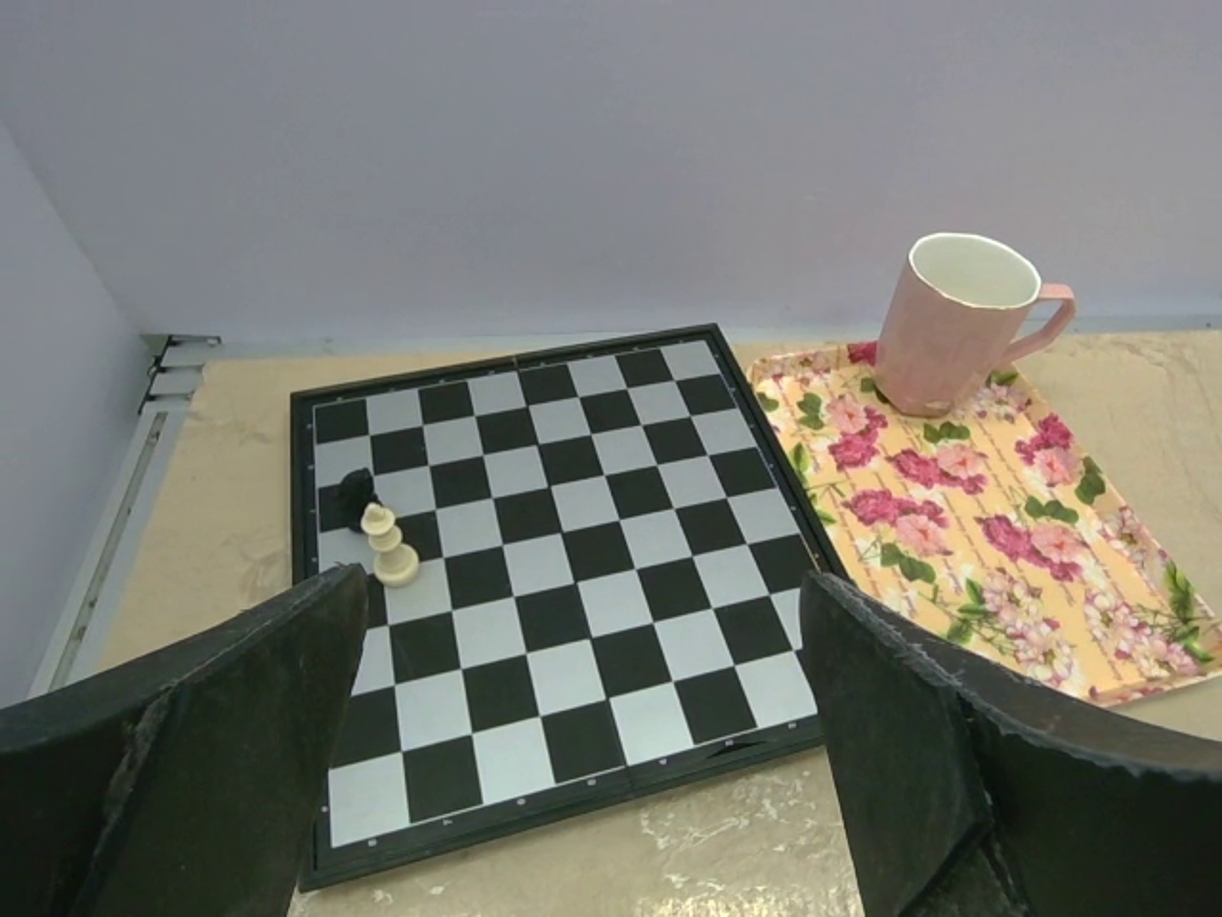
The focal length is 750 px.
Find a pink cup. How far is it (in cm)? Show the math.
Pixel: (944, 329)
Opposite edges: (904, 411), (1014, 250)
Size in the image = √((1014 - 904)² + (411 - 250)²) = 195 px
True size ≈ 12.7 cm
Depth = focal length · true size / size in the image = 750 · 12.7 / 195 = 48.8 cm
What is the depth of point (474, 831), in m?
0.351
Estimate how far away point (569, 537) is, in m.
0.451
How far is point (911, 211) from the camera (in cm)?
56.0
